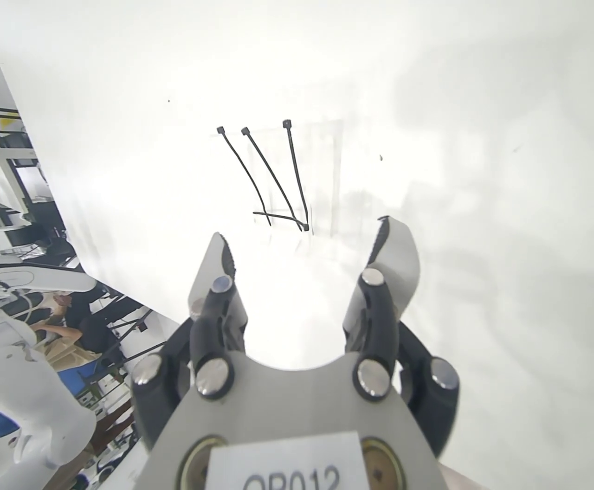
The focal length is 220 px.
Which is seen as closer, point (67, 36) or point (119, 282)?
point (67, 36)

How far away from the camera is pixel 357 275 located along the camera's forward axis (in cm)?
18.9

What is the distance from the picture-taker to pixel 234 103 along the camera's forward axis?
194 mm

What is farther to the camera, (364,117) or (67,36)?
(67,36)

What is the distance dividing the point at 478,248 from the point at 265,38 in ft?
0.719

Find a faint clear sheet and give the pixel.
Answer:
[327, 177]

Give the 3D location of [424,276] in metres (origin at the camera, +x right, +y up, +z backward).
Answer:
(0.095, -0.034, -0.162)

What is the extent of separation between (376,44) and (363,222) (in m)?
0.117

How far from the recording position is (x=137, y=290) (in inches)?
17.69

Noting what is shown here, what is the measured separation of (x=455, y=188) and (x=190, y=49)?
258 millimetres

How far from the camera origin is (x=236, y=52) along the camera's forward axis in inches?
6.94

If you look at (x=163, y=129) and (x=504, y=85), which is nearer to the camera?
(x=504, y=85)

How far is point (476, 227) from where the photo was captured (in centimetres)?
13.8

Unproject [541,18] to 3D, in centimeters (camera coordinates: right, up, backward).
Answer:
(11.6, 10.4, -9.9)

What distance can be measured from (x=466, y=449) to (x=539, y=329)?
14.1 cm

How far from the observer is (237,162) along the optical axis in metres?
0.213

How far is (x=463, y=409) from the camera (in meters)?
0.176

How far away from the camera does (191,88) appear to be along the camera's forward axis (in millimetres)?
210
